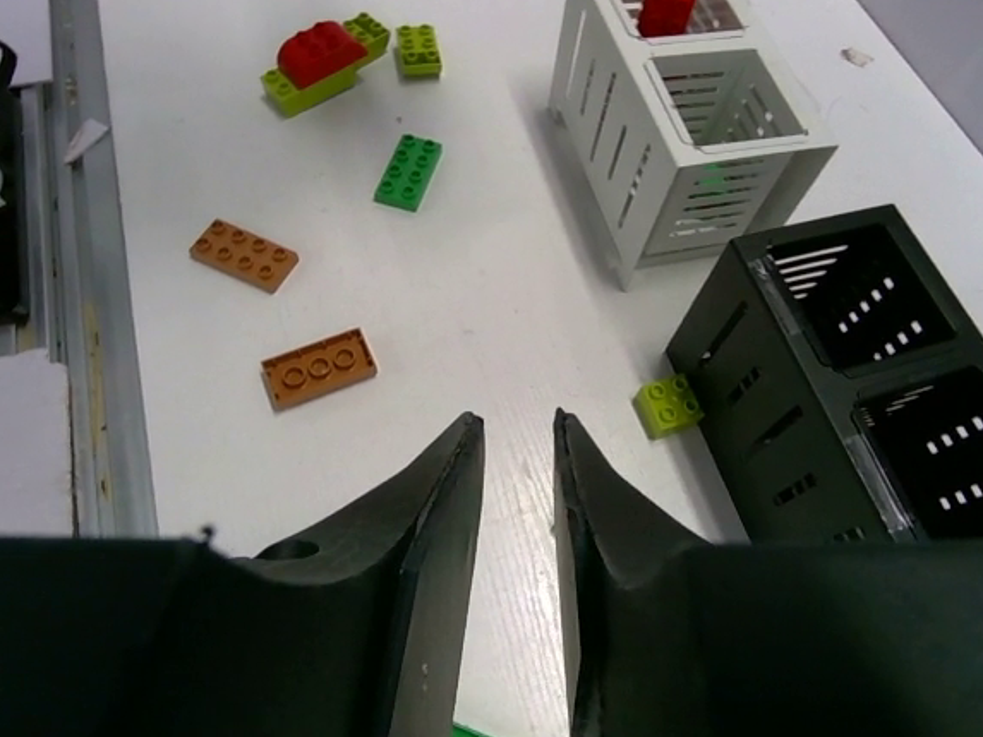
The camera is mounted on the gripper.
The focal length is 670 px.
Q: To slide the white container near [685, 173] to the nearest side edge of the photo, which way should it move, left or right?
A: right
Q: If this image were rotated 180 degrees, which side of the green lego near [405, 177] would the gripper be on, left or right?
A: left
